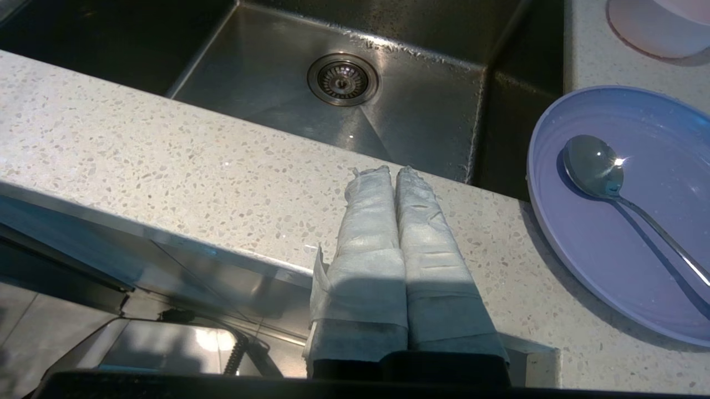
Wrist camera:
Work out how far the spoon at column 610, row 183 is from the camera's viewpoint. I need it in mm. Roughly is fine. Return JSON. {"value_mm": 257}
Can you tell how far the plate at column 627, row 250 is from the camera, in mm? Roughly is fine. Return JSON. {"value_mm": 242}
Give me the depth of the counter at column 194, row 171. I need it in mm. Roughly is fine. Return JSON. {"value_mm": 235}
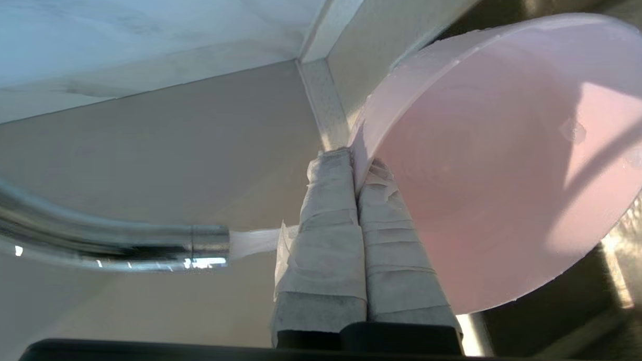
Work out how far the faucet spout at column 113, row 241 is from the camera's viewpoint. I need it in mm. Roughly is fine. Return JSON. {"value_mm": 159}
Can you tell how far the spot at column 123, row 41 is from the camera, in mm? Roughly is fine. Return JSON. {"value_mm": 328}
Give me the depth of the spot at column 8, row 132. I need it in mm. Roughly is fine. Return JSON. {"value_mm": 413}
